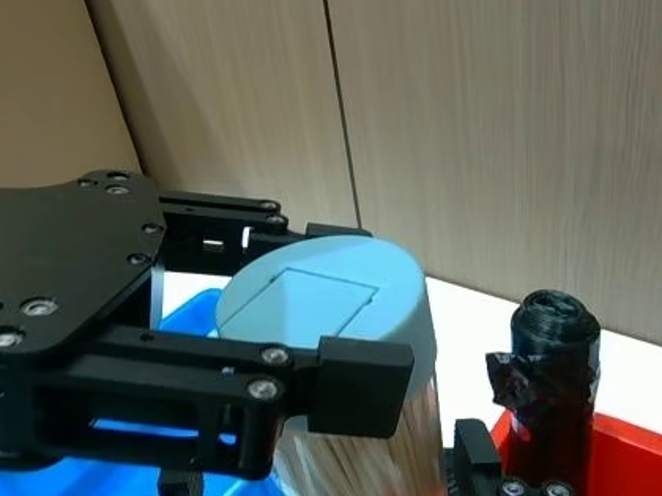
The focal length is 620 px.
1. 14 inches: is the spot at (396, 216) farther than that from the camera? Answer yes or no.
Yes
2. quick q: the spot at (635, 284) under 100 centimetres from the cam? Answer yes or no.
Yes
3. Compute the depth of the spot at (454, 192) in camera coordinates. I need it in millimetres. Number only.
562
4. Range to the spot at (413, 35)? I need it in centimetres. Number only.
51.1
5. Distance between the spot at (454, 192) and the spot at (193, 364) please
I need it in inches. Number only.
18.9
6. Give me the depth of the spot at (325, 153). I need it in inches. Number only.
25.4
